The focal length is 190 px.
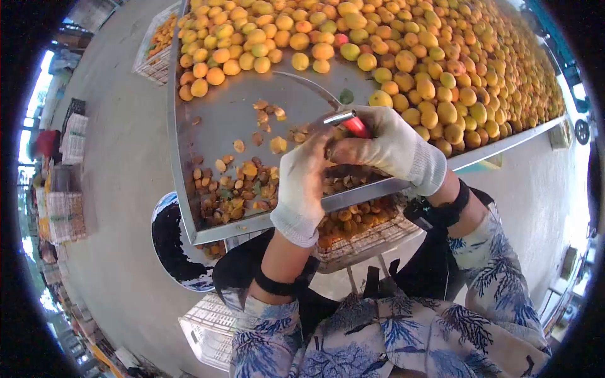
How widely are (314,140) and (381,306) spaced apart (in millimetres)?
297

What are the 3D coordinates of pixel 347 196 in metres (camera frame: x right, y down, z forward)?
(0.064, 0.017, 0.317)

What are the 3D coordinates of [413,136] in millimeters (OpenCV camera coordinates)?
(110, -52, 178)

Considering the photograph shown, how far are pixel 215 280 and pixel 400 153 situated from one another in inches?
13.59

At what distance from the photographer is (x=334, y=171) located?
0.349 m

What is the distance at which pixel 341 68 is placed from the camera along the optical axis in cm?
38.3

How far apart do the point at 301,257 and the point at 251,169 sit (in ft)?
0.689

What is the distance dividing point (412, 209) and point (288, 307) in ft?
0.754

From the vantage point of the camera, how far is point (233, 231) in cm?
32.8

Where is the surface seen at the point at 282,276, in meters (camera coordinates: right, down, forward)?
(-0.033, 0.115, 0.224)

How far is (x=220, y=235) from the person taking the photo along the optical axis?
0.330 metres

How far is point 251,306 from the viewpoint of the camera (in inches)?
8.94

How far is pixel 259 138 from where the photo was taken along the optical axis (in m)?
0.372

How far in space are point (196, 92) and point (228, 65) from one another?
9.6cm

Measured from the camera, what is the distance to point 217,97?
379mm

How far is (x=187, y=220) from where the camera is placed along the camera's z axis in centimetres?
33.6

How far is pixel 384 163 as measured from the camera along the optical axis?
0.182 m
